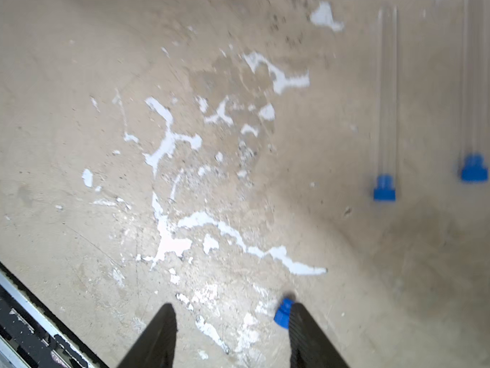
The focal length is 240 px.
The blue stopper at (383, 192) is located 7 in from the end effector's fingertips.
